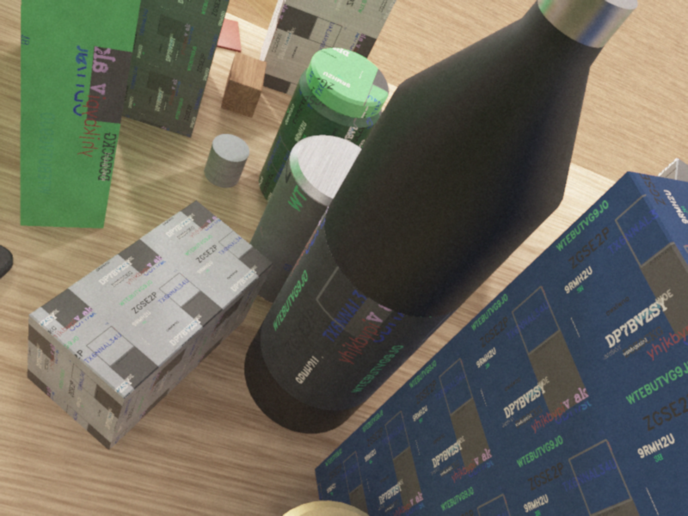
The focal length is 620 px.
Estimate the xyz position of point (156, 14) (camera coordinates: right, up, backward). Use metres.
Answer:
(-0.134, 0.175, -0.446)

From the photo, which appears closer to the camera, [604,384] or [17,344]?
[604,384]

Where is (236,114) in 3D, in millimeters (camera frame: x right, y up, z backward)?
(-99, 132, -576)

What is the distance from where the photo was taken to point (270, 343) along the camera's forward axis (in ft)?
1.247

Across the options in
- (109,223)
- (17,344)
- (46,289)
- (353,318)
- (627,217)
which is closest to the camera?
(627,217)

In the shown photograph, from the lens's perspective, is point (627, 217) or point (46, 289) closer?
point (627, 217)

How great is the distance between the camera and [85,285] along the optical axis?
335 millimetres

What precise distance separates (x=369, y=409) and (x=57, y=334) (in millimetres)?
221

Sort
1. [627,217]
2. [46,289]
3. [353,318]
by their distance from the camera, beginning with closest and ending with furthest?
[627,217], [353,318], [46,289]

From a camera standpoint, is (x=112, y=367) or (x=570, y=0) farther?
(x=112, y=367)

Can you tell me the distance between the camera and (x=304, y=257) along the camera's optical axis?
1.113ft

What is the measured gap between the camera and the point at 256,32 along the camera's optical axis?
0.665 meters

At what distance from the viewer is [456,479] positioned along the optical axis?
0.265 metres

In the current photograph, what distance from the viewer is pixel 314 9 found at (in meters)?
0.550

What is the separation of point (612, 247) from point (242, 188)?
14.63 inches

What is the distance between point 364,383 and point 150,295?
5.19 inches

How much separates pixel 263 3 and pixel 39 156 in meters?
1.823

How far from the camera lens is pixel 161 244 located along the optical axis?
14.55 inches

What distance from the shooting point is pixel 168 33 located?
458mm

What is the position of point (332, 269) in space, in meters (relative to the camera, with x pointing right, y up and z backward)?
(-0.006, -0.006, -0.308)

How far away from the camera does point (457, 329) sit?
0.525 meters

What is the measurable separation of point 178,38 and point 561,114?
32.4 cm

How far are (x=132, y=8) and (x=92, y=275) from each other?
142 mm
